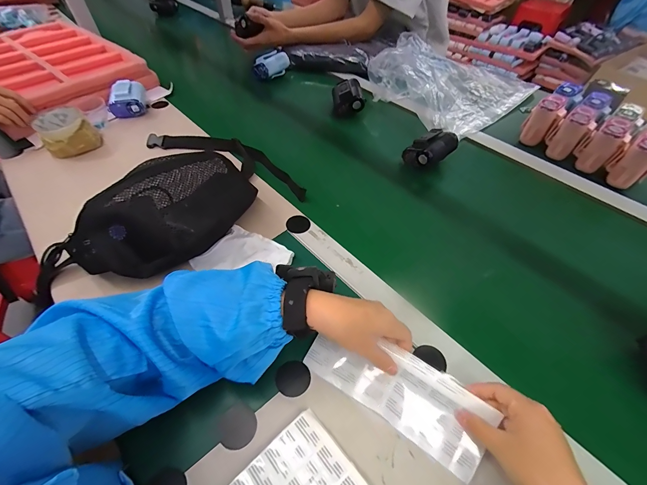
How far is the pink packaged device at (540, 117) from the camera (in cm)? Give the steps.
Edge pixels: (563, 97), (520, 142)
Actual span ≈ 12.7 cm
Apparent span = √((563 - 520)² + (142 - 97)²) = 62 px
Focal length ≈ 310 px
Depth = focal length × actual span / apparent span = 310 × 12.7 / 62 = 63.5 cm
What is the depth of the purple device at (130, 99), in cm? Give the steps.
Edge pixels: (108, 101), (147, 101)
Actual span ≈ 8.5 cm
Apparent span = 147 - 108 = 39 px
Depth = focal length × actual span / apparent span = 310 × 8.5 / 39 = 67.6 cm
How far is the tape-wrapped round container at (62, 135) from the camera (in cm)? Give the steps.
Edge pixels: (51, 108), (80, 155)
Actual span ≈ 10.2 cm
Apparent span = √((80 - 51)² + (155 - 108)²) = 55 px
Depth = focal length × actual span / apparent span = 310 × 10.2 / 55 = 57.5 cm
